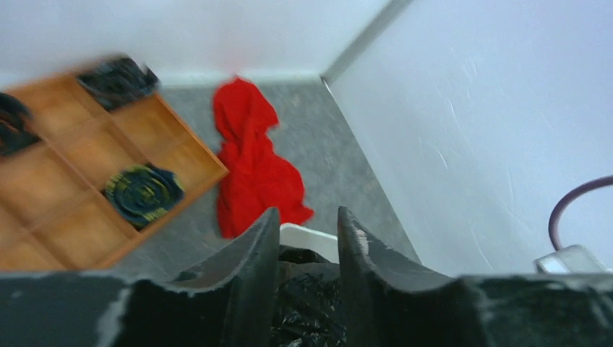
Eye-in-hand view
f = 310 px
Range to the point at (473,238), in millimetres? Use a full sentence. Seen from the camera, the point at (473,238) lies at a depth of 720 mm.
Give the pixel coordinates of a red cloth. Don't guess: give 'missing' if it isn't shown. (253,166)
